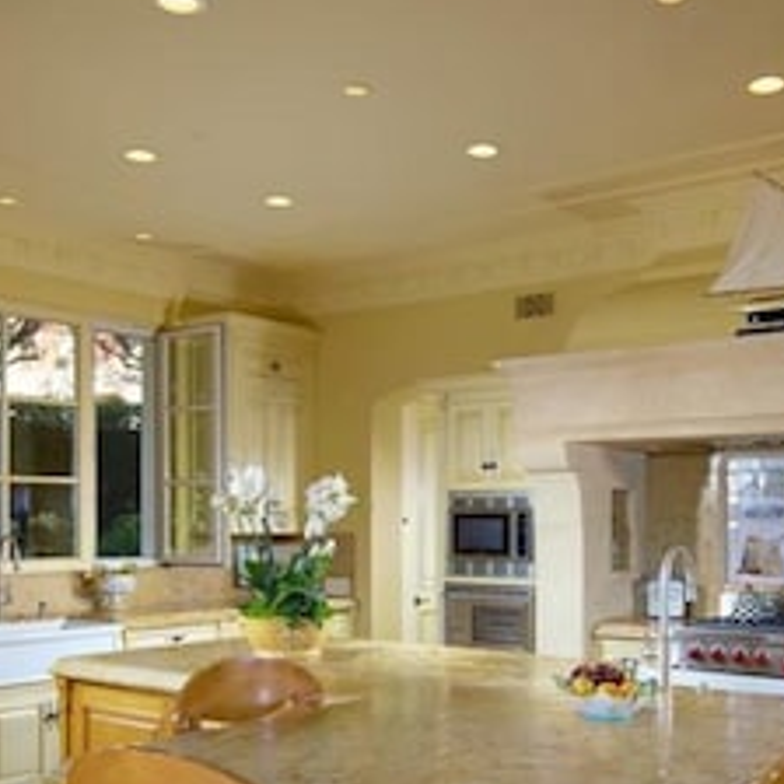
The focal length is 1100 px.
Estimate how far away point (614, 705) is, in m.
2.424
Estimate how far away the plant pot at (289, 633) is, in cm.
343.4
